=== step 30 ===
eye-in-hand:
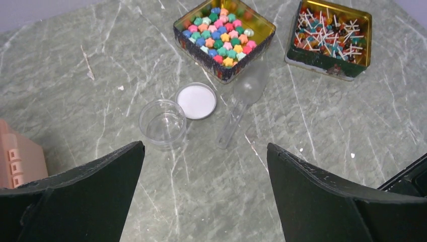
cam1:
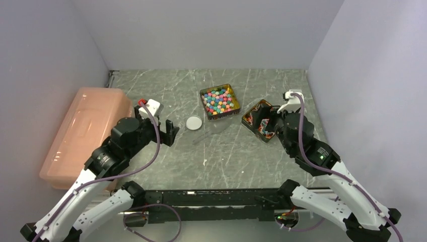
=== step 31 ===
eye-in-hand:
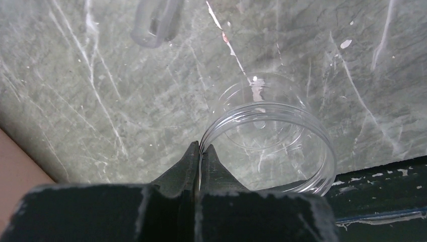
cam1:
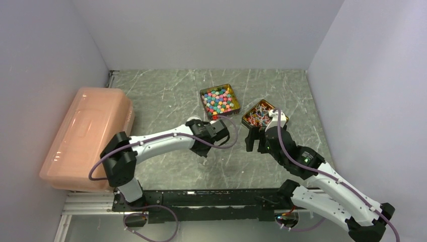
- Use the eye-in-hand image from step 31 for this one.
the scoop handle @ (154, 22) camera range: 20.0 centimetres
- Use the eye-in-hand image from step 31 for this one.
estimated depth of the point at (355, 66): 18.0 centimetres
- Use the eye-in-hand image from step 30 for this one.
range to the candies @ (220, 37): 51.4 centimetres
